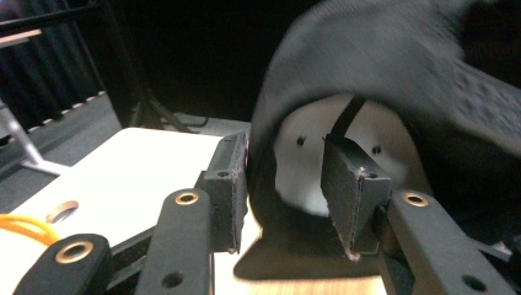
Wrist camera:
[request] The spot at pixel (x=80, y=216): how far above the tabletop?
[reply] 0.0 centimeters
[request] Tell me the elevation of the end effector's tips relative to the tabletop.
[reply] 22.8 centimeters
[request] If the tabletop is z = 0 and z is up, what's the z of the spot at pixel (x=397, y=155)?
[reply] 19.6 centimeters
